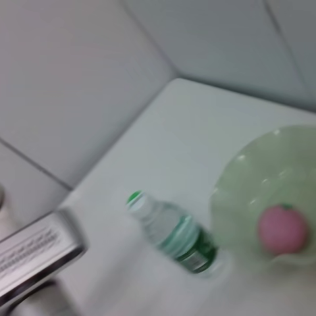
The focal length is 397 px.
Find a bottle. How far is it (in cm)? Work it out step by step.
Location: (176, 234)
Edges: (157, 247), (185, 211)
Apparent span = sqrt((185 - 157)^2 + (247 - 211)^2) = 46 px
Real span: about 5.8 cm
Depth = focal length * real span / apparent span = 397 * 5.8 / 46 = 50.1 cm
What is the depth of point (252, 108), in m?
0.74
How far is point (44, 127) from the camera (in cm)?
83.8
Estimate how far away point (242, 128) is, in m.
0.72
